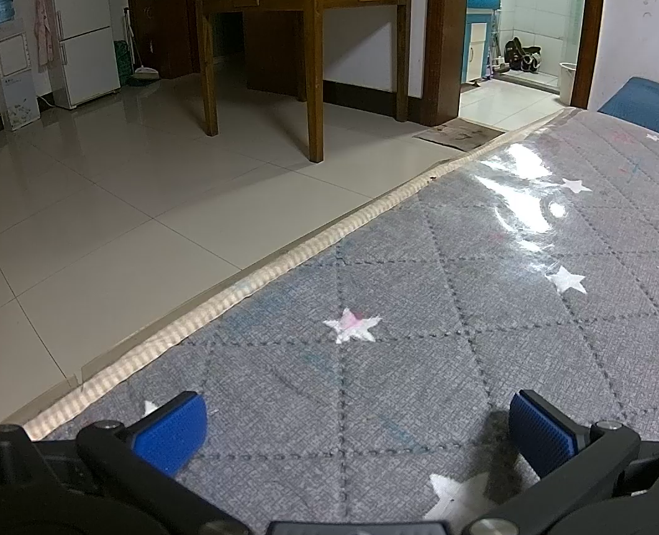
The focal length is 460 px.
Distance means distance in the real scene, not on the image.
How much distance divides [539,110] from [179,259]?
96.41 inches

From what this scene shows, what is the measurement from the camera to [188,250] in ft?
4.883

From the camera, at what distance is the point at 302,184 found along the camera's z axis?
1.819 m

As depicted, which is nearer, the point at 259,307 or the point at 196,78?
the point at 259,307

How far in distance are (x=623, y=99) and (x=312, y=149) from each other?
1265 mm

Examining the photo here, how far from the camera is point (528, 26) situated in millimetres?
3469

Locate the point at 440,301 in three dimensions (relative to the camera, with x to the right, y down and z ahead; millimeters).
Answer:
(51, 16, 209)

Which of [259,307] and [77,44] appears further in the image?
[77,44]

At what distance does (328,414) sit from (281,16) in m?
2.940

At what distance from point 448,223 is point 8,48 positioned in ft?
13.143

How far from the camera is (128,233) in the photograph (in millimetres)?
1594

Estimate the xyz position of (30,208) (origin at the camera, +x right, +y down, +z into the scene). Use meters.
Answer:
(-1.401, -0.285, 1.834)

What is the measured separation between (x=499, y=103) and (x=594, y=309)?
9.589 ft

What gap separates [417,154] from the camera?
2.025 meters

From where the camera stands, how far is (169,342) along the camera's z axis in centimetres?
19.2

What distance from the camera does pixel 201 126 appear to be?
2.487m

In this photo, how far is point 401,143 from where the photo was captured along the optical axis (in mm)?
2154

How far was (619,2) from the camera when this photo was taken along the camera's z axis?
1398 mm

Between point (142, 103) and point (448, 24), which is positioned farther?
point (142, 103)

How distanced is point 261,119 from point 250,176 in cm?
74.5

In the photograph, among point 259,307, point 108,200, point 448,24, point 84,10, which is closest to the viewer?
point 259,307

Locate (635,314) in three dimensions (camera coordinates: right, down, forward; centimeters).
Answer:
(15.1, 2.2, 19.3)

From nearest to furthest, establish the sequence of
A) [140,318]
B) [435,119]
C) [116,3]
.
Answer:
1. [140,318]
2. [435,119]
3. [116,3]
